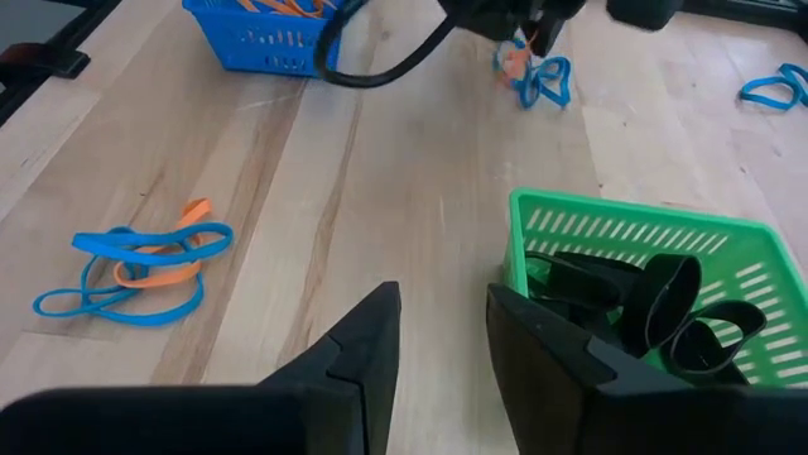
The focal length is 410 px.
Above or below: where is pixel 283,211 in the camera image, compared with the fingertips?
Above
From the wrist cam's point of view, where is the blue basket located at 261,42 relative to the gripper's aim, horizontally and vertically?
Left by 11.8 cm / up by 8.0 cm
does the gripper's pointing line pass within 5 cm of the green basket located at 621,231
No
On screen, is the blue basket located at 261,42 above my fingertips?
Yes
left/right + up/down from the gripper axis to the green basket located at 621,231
Right by 11.3 cm / down by 2.8 cm
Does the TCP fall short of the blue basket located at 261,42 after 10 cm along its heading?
Yes
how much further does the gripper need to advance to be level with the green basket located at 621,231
~12.3 cm
